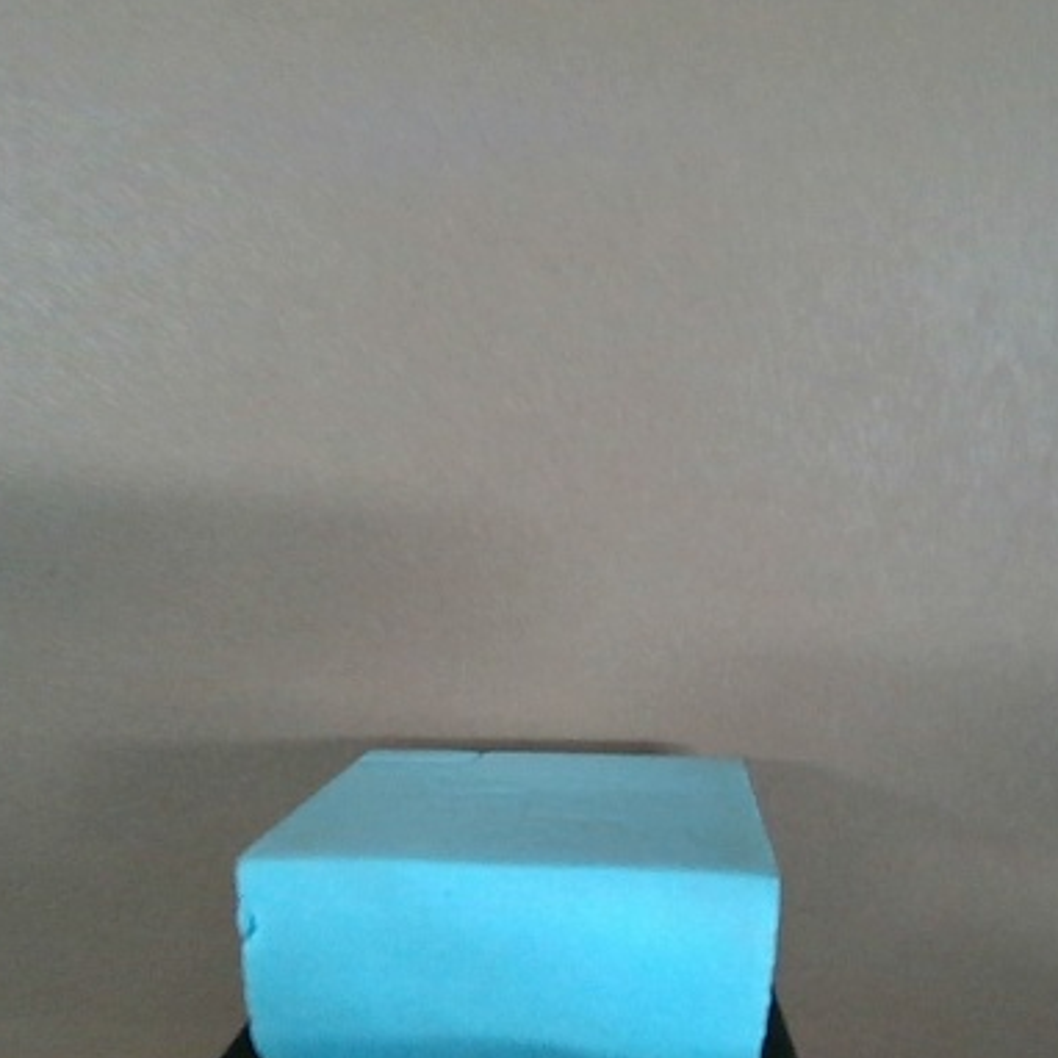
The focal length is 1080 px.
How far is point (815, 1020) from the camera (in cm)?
19.5
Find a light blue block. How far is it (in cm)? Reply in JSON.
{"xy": [508, 951], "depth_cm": 11.4}
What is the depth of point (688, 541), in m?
0.18
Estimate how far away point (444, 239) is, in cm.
17.3
